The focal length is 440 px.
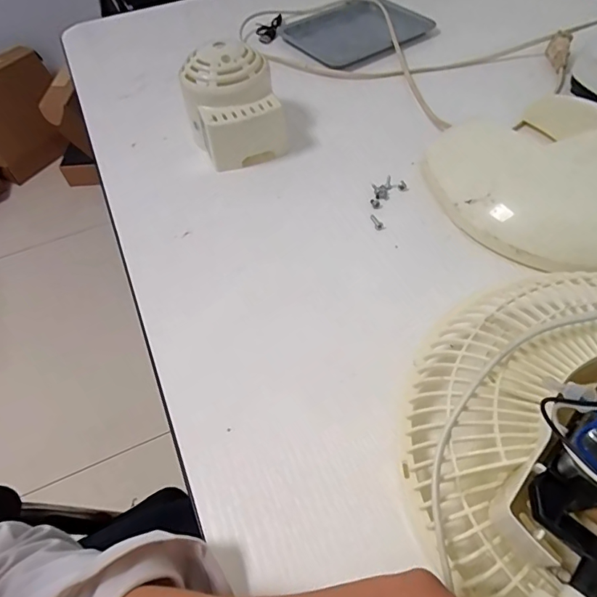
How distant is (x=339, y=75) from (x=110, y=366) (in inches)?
56.67

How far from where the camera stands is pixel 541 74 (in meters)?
0.472

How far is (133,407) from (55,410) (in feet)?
0.860

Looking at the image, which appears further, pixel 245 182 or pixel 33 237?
pixel 33 237

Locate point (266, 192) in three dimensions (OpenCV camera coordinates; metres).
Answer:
(-0.030, -0.100, 0.414)

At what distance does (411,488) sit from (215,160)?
1.050 feet

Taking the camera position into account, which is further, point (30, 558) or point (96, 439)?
point (96, 439)

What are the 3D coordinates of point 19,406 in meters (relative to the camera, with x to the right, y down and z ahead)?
(-0.973, 0.376, 1.543)

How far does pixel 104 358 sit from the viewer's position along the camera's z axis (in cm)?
161.3

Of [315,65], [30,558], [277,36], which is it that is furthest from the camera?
[277,36]

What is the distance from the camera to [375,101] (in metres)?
0.472

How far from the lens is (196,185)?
1.391 ft

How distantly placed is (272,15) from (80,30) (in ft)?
0.879

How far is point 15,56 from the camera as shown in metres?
1.492

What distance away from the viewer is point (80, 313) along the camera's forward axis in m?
1.510

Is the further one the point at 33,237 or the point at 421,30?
the point at 33,237

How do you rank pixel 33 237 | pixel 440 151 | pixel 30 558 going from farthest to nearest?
pixel 33 237 → pixel 440 151 → pixel 30 558

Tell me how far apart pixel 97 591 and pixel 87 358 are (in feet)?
5.094

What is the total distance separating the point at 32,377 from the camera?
1.541 meters

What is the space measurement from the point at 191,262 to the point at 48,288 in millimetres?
1227

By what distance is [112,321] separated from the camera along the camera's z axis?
1.558 metres

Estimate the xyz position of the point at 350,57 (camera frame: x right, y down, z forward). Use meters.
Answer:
(0.062, -0.290, 0.526)

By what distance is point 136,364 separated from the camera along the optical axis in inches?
65.06
